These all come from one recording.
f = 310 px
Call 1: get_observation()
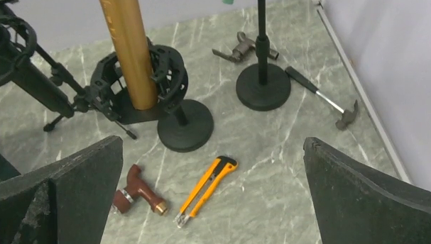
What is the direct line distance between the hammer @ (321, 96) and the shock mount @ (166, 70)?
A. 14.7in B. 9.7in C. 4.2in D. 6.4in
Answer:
A
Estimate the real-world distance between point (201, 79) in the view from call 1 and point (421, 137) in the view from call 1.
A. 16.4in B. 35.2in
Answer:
A
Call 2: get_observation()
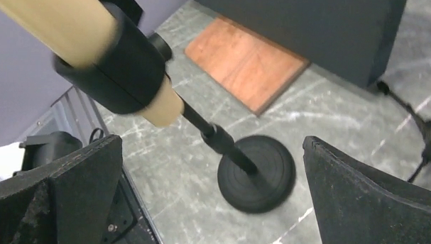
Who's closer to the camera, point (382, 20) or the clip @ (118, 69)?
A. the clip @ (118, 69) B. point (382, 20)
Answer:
A
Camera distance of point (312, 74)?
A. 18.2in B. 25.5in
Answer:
A
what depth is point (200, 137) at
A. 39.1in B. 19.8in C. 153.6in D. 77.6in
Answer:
B
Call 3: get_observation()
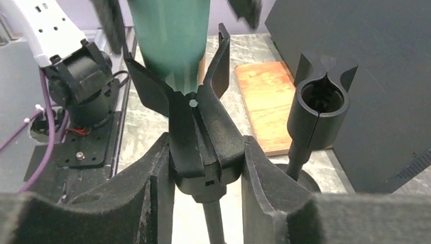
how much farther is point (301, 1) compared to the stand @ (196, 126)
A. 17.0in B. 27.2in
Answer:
A
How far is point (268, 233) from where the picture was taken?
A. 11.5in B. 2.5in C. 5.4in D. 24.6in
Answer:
B
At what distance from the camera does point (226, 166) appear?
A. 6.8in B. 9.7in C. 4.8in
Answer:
C
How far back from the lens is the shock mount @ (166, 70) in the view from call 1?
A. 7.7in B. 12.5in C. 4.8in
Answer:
B
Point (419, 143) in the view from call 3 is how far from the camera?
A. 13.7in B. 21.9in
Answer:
A
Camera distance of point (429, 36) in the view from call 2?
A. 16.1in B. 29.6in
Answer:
A
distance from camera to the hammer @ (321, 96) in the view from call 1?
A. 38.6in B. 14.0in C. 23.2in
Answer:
C
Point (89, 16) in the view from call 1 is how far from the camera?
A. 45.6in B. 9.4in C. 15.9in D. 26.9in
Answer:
D
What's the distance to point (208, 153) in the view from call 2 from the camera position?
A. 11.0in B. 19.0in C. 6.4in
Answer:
B
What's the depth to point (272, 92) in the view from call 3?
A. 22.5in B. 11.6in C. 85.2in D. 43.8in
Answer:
A
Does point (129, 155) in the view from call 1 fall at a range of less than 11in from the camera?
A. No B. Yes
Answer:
A
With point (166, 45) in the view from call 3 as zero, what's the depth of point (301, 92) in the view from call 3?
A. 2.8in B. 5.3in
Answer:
B
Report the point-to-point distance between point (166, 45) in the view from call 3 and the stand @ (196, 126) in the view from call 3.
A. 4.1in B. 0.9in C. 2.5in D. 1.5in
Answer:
D
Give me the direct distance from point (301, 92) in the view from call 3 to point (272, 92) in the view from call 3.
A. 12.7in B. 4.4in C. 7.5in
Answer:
A
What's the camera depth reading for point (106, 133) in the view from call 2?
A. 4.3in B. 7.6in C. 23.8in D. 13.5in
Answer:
C
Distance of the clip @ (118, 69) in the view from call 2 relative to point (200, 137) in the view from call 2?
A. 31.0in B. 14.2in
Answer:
B
